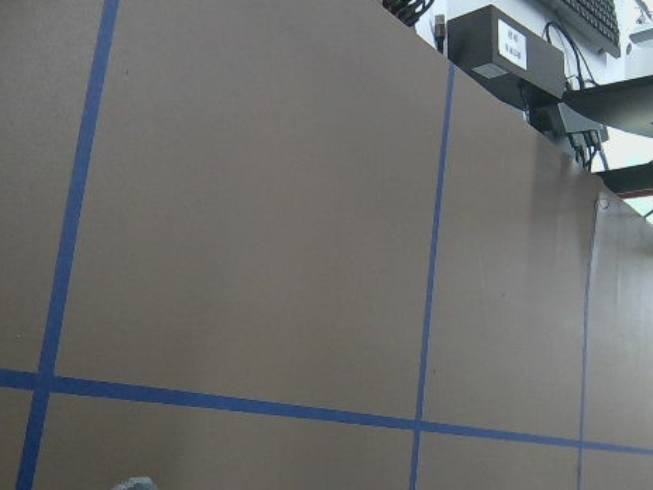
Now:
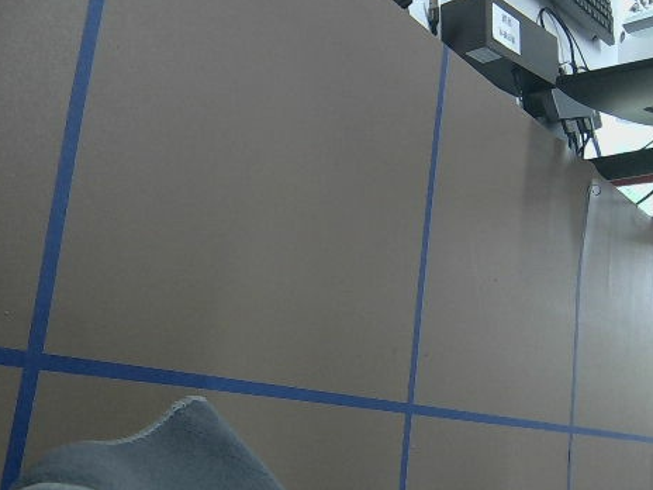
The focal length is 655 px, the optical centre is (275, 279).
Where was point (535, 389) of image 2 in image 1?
[544, 404]
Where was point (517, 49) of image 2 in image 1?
[523, 65]
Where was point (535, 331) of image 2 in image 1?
[543, 346]
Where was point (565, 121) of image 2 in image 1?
[571, 135]
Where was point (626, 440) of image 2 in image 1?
[637, 454]
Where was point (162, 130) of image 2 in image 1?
[171, 152]
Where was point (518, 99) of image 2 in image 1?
[525, 113]
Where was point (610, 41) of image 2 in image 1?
[616, 54]
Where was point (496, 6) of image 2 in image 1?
[501, 22]
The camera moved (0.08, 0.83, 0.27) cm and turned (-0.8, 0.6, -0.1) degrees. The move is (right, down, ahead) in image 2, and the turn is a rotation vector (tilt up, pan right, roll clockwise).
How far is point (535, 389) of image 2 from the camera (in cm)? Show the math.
In image 1: (544, 404)
Lens distortion: small
Without the rotation = (544, 404) rotated by (0.8, -0.6, 0.1) degrees = (535, 394)
Shift in y = 394 − 389 = 5 px, too small to triangulate
Depth by eye ≈ 85.1 cm
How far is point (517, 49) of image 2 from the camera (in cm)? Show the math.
In image 1: (523, 65)
Lens distortion: small
Without the rotation = (523, 65) rotated by (0.8, -0.6, 0.1) degrees = (517, 56)
Shift in y = 56 − 49 = 7 px, too small to triangulate
Depth by eye ≈ 92.8 cm
